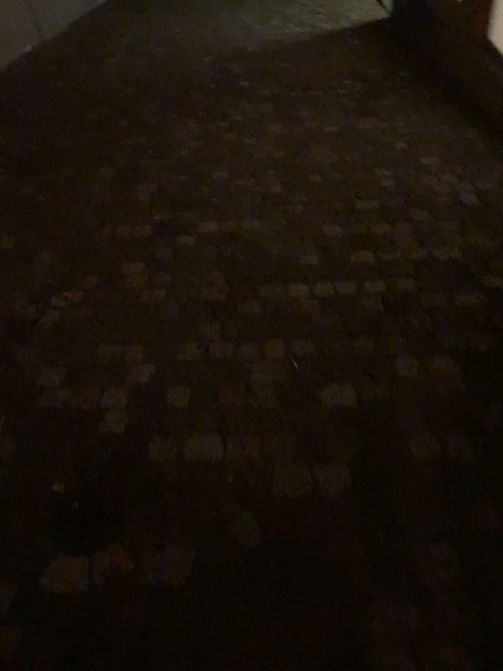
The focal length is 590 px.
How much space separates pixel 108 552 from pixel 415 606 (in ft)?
2.17

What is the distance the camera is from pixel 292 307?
6.51 feet

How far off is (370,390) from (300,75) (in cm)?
334

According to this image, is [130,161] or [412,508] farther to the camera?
[130,161]

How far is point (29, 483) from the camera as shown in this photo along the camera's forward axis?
151 centimetres

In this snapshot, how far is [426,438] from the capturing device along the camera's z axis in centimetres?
149

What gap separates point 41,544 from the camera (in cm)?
137

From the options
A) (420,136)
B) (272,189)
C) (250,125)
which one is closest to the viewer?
(272,189)

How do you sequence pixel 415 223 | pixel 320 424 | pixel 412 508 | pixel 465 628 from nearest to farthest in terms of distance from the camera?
pixel 465 628 < pixel 412 508 < pixel 320 424 < pixel 415 223

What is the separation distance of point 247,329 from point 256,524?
2.34 ft

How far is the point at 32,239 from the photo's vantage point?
8.20 feet

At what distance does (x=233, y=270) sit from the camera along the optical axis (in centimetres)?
218

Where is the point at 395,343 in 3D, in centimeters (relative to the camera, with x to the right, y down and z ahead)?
(44, 2, 179)

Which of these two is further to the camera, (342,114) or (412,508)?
(342,114)

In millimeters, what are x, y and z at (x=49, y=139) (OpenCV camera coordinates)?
(-1171, -1137, 3410)

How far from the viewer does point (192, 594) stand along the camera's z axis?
48.6 inches

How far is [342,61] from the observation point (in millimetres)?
4596

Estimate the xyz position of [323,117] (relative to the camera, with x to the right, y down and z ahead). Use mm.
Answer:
(423, -1288, 3455)

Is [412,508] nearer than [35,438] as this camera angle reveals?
Yes

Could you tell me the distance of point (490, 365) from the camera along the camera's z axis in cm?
169

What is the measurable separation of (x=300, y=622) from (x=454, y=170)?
2263 mm

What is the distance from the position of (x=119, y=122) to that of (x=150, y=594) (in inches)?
120

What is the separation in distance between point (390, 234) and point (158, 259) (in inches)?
35.7
